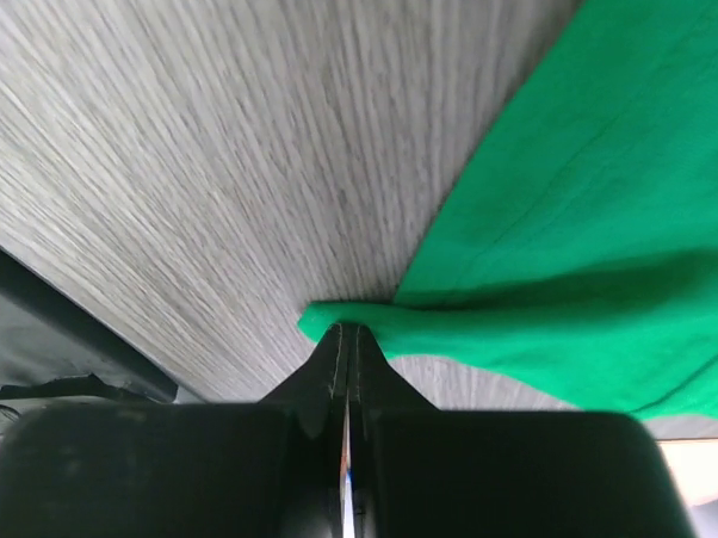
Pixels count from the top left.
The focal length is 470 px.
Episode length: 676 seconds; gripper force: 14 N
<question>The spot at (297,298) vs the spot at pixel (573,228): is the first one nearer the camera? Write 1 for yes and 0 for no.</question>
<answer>0</answer>
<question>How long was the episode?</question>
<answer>676 seconds</answer>
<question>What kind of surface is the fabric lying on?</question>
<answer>It is lying on a greyish surface with a streaky, wood-like grain.</answer>
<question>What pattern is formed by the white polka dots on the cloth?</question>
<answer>The cloth has no polka dots; it is plain green.</answer>
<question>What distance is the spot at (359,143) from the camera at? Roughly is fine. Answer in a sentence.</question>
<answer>Measured from the camera, the spot at (359,143) is 10 centimetres away.</answer>
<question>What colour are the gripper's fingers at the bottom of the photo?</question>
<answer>Black</answer>
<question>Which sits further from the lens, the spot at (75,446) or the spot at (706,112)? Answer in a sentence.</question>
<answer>Of the spot at (706,112) and the spot at (75,446), the one farther from the camera is the spot at (706,112).</answer>
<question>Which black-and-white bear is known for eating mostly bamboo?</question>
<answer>The giant panda</answer>
